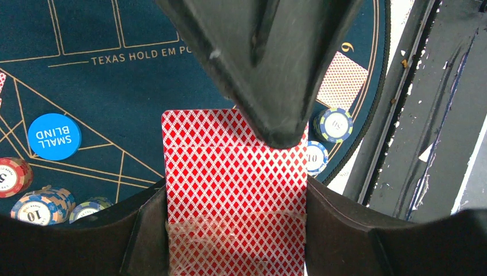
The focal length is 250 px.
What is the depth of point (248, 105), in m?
0.077
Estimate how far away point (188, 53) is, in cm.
27.7
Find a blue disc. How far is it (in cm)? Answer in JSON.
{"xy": [54, 136], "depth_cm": 25.9}
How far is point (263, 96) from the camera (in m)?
0.076
